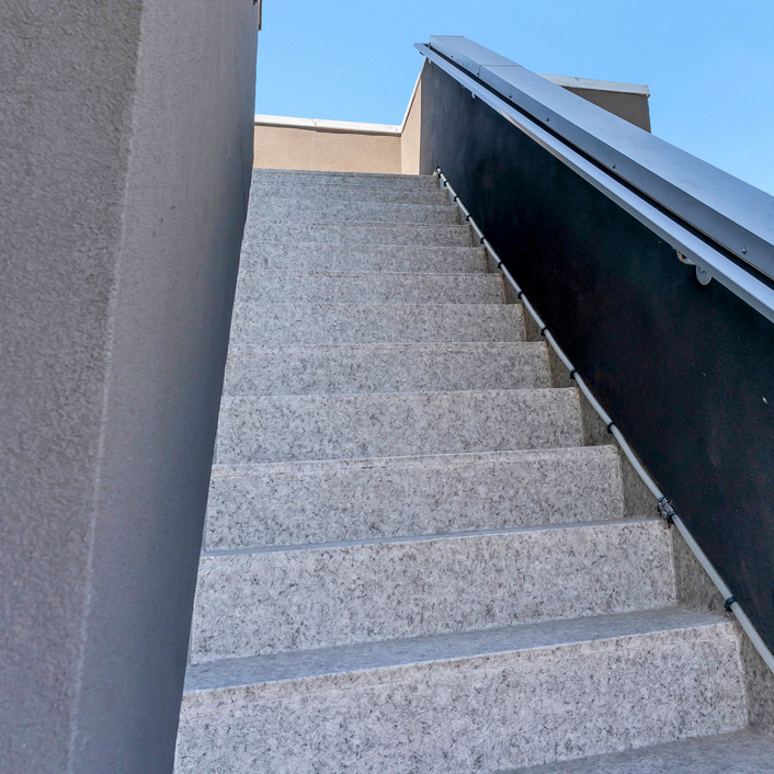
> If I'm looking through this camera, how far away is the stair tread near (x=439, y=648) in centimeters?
200 centimetres
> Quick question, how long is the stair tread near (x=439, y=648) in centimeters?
112 centimetres
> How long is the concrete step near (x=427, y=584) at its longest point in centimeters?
108 centimetres
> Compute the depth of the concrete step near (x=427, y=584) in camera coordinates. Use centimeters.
218 centimetres
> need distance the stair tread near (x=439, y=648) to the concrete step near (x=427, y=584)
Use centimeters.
20 centimetres
